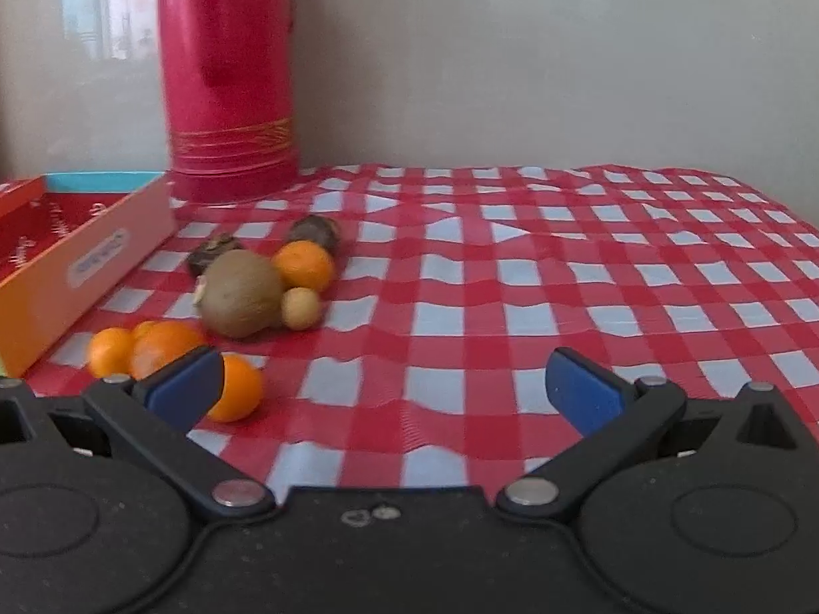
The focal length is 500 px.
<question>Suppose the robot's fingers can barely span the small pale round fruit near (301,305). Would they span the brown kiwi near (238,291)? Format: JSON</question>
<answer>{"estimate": "no"}</answer>
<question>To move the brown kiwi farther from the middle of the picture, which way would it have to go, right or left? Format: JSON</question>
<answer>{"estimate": "left"}</answer>
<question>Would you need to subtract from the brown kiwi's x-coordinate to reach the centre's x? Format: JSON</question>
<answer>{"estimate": "no"}</answer>
